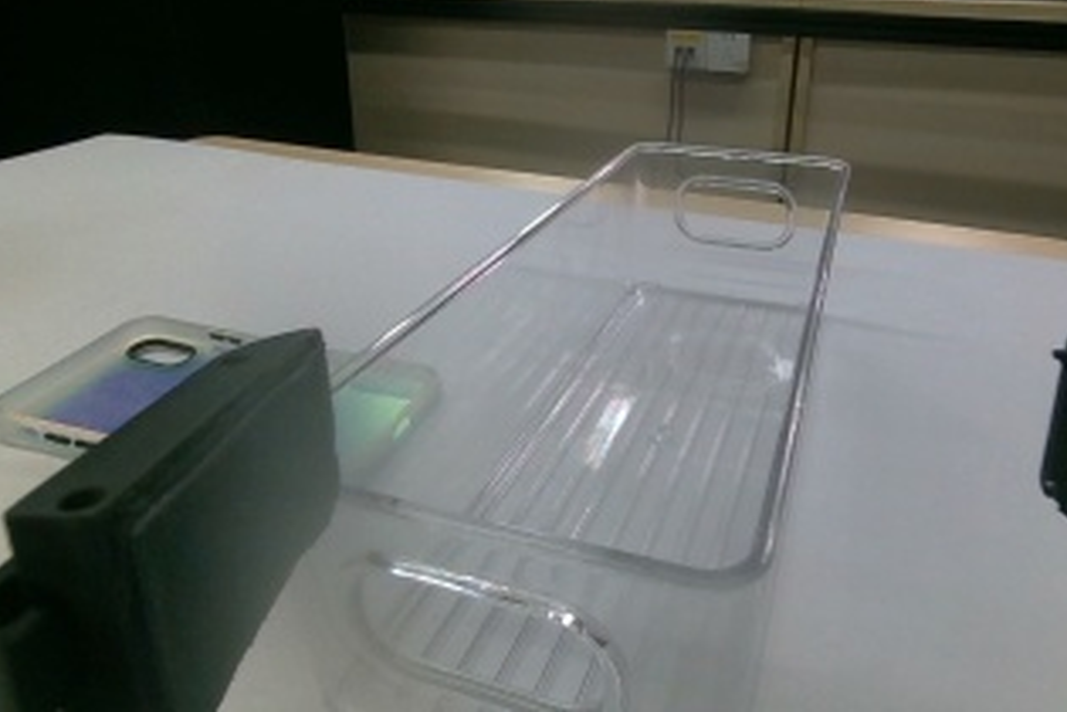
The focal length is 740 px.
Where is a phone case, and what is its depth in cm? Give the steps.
Position in the image: (55, 415)
Edge pixels: (10, 442), (204, 325)
Size in pixels = √((204 - 10)² + (442 - 325)²) = 227 px
Physical size ≈ 8.5 cm
Depth = focal length × physical size / size in pixels = 740 × 8.5 / 227 = 27.7 cm
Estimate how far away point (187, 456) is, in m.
0.06
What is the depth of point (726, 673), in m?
0.12
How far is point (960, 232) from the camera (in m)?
0.52
